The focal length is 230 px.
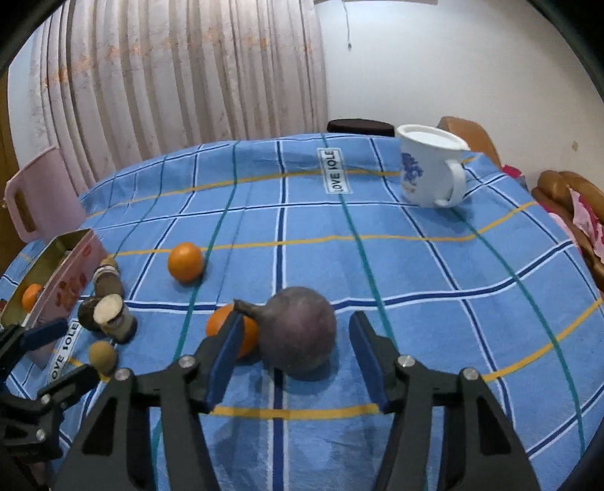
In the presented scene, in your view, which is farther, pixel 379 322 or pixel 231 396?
pixel 379 322

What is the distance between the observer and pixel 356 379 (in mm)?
122

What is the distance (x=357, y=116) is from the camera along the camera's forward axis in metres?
2.07

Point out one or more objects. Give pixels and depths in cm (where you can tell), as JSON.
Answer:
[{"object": "sofa", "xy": [566, 196]}, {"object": "blue checked tablecloth", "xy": [415, 264], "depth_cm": 19.0}, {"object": "pink pitcher", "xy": [38, 200]}, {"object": "white mug", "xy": [429, 166], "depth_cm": 22.8}, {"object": "orange", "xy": [216, 318], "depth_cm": 13.3}, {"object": "dark purple round fruit", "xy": [298, 334], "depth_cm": 10.2}]

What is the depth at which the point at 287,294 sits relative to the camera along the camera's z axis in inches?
4.58

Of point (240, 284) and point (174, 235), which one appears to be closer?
point (240, 284)

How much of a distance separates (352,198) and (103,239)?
39.5cm

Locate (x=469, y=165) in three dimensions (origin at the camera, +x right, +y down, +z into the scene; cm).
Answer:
(28.0, -14.9, 27.0)

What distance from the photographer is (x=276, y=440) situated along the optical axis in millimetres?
97

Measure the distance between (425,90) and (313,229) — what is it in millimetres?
2397

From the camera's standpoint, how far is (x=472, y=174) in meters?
0.26

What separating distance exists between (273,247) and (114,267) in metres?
0.19

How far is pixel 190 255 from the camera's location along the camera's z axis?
18.8cm

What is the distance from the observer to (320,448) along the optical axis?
0.09 metres

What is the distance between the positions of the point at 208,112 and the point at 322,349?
1.50 m

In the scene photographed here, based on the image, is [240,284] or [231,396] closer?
[231,396]

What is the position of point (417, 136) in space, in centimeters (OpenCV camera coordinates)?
(15.3, -15.2, 23.0)

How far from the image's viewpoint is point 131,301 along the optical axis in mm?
183
